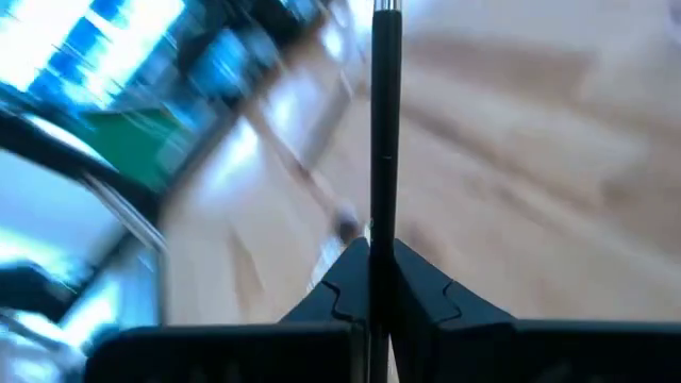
- Camera distance of the held brush at 384,138, in cm? Tell me briefly.
- That's 7.9 cm.
- depth of the table at 511,127
Measure in cm. Tell me briefly.
- Estimated at 21.5 cm.
- Range to pixel 217,281, in cm? Tell me briefly.
- The camera is 35.9 cm from pixel 217,281.
- What distance separates pixel 618,212 from the camera, in cm? Tell me briefly.
- 15.5 cm.
- Is pixel 193,178 less than 20 cm from the camera? (Y/N)
- N
